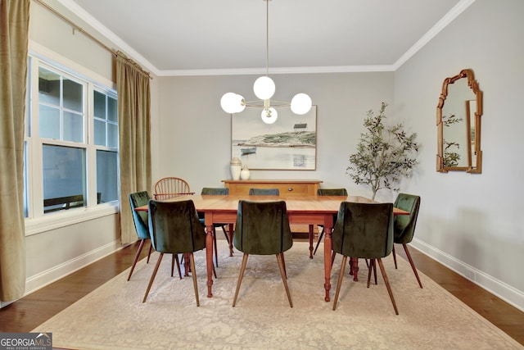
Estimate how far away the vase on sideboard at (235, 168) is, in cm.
397.9
